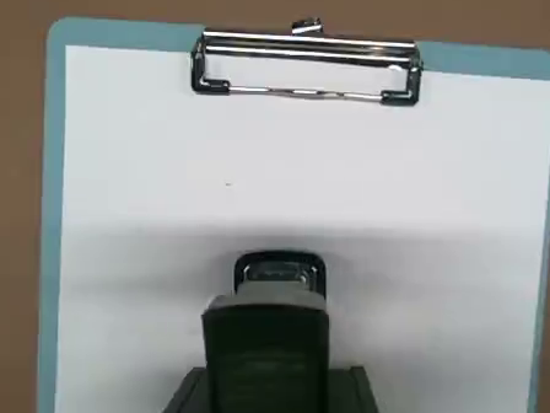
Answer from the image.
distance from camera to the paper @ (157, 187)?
208 millimeters
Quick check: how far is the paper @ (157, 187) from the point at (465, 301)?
143 millimeters
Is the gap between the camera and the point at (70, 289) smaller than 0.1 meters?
no
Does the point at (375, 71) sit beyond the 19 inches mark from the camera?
no
